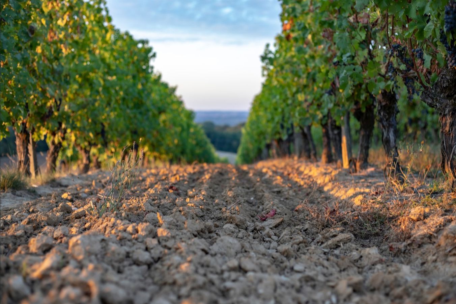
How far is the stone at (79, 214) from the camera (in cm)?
496.1
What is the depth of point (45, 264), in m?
2.867
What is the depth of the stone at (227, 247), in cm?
384.0
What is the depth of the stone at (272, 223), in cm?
515.0
